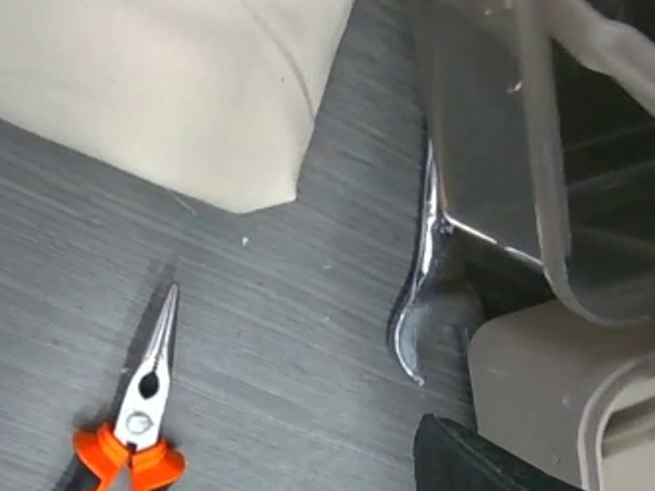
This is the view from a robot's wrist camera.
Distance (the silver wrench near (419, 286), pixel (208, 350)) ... 94 millimetres
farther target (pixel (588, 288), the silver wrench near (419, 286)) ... The silver wrench near (419, 286)
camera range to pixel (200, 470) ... 324 millimetres
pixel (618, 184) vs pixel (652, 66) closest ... Pixel (652, 66)
